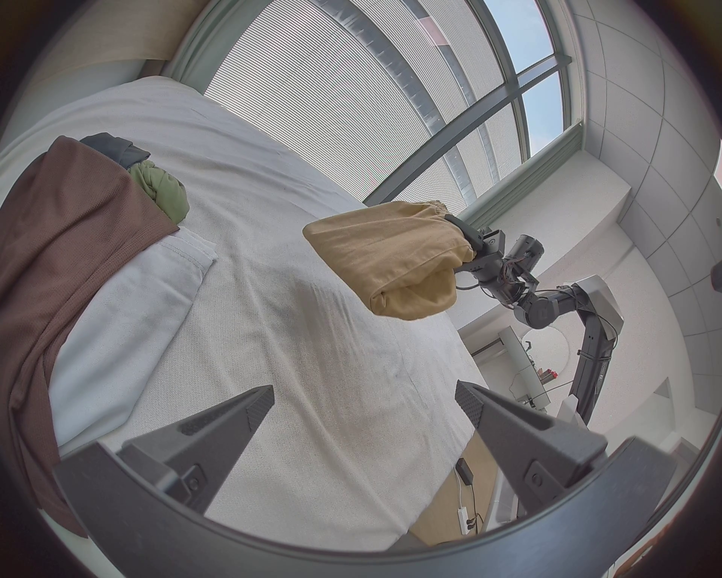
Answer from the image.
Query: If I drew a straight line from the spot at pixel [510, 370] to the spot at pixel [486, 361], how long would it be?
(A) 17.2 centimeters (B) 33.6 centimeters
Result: (B)
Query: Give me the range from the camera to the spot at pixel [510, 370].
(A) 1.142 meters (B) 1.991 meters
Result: (B)
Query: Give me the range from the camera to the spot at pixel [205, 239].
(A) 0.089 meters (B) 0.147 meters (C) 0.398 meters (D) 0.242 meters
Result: (D)
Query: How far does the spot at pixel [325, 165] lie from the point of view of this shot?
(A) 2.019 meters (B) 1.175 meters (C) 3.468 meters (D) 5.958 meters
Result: (B)
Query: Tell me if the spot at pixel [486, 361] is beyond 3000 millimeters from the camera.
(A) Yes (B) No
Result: (B)
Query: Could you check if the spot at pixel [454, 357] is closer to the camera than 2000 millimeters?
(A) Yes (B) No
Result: (A)
